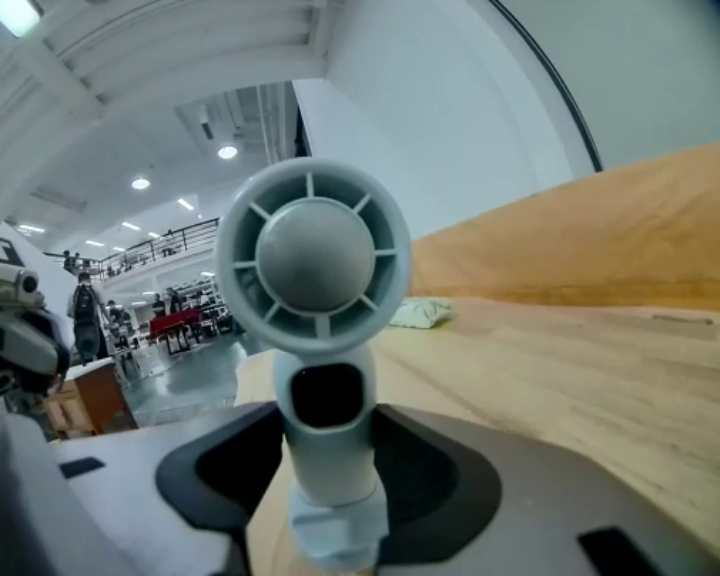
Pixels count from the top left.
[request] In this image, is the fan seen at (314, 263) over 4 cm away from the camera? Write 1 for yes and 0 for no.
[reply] 1
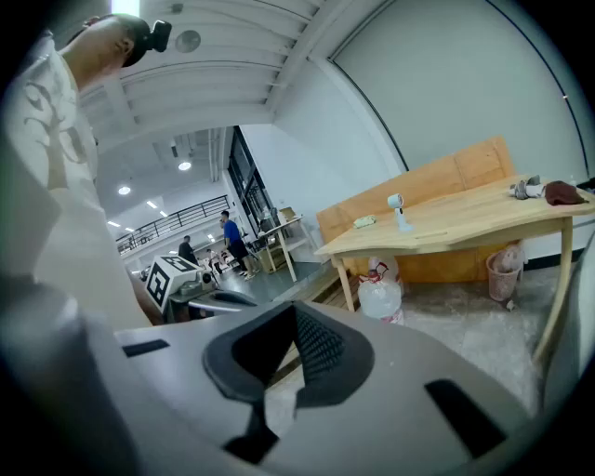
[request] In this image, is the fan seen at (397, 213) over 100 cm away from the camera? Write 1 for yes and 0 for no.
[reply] 0
